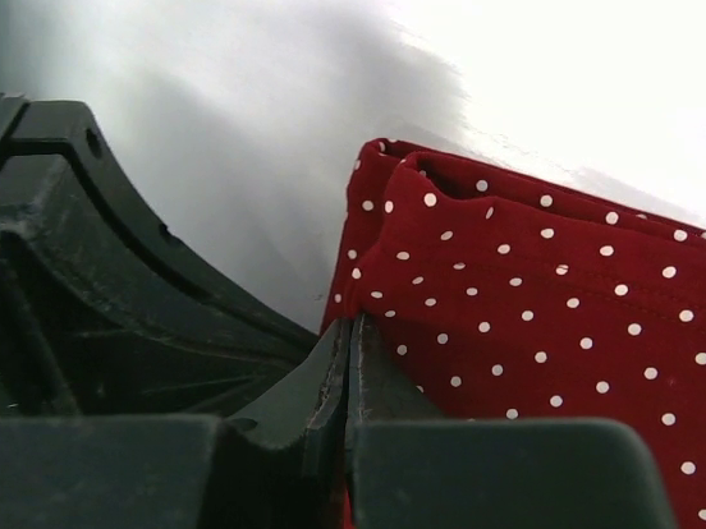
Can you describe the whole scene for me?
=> A dark robotic gripper reaches in from the left and bottom of the view, with its tips at the edge of a dark red cloth covered in white dots. The cloth lies on a plain white surface with soft grey shadows on it.
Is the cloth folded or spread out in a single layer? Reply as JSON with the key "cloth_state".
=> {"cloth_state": "folded"}
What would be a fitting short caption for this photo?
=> Gripper at polka-dot fabric
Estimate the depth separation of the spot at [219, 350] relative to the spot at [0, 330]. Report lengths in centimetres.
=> 3.6cm.
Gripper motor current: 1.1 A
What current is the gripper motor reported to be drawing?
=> 1.1 A
